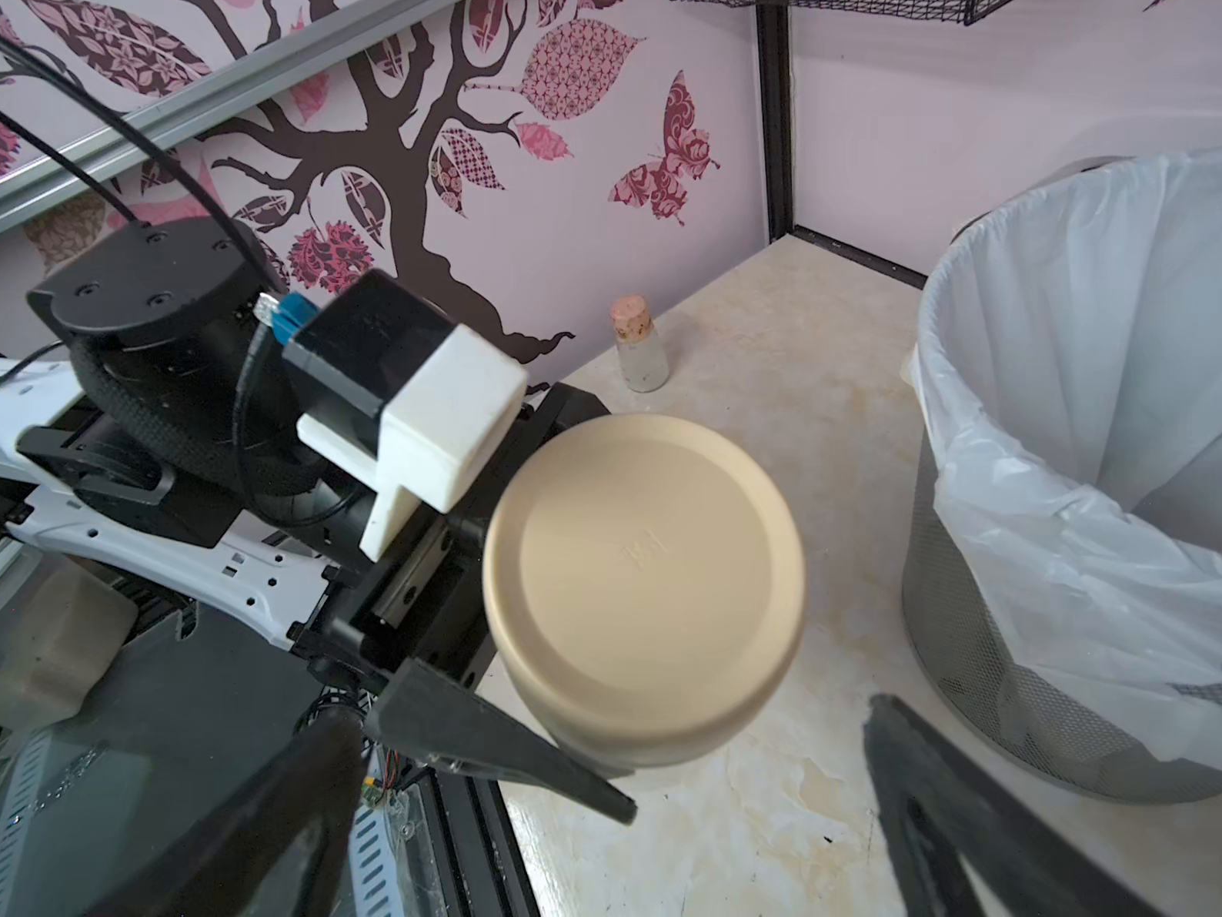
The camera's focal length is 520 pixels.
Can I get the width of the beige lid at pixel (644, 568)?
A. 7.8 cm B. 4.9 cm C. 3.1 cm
A
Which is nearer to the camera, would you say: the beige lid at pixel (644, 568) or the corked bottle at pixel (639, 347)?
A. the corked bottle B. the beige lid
B
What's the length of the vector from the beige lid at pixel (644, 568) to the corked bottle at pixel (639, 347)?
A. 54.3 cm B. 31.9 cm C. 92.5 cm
A
